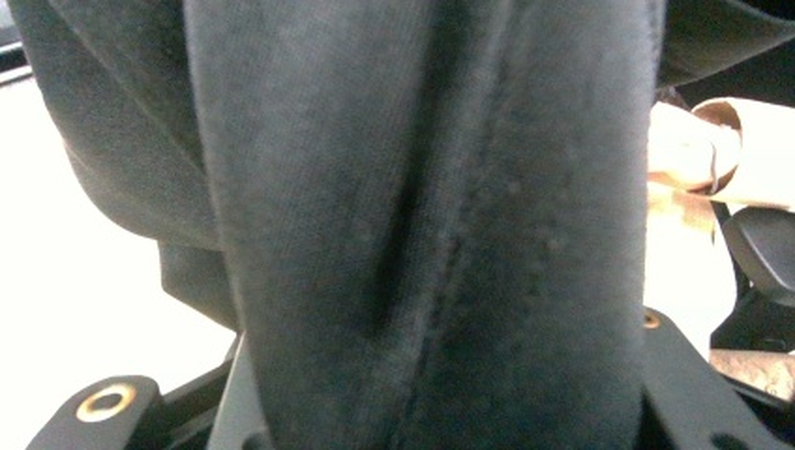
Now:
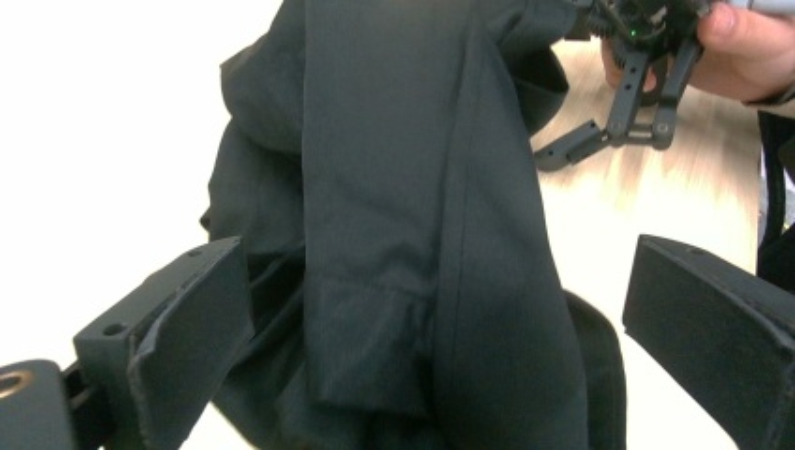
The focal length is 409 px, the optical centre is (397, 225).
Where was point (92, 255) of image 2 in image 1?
[192, 362]
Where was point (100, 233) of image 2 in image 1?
[195, 344]
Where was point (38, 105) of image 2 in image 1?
[145, 247]
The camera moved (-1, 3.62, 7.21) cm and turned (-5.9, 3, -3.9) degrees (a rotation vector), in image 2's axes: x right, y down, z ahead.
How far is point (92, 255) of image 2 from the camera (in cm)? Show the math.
Same point in image 1: (192, 362)
Lens distortion: small
With the camera's turn undone = (192, 362) rotated by (5.9, -3, 3.9) degrees = (163, 305)
Disparity in x = 163 − 92 = 71 px
Pixels from centre = 163 − 397 = -234 px
Depth = (focal length × move right − pixels from centre × move ahead) / disparity = (409 × (-1) − (-234) × 7.21) / 71 = (-409 − (-1687.14)) / 71 = 1278.14 / 71 = 18.0 cm
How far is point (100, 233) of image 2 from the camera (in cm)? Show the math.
Same point in image 1: (195, 344)
Lens distortion: small
With the camera's turn undone = (195, 344) rotated by (5.9, -3, 3.9) degrees = (166, 288)
Disparity in x = 166 − 100 = 66 px
Pixels from centre = 166 − 397 = -231 px
Depth = (focal length × move right − pixels from centre × move ahead) / disparity = (409 × (-1) − (-231) × 7.21) / 66 = (-409 − (-1665.51)) / 66 = 1256.51 / 66 = 19.0 cm
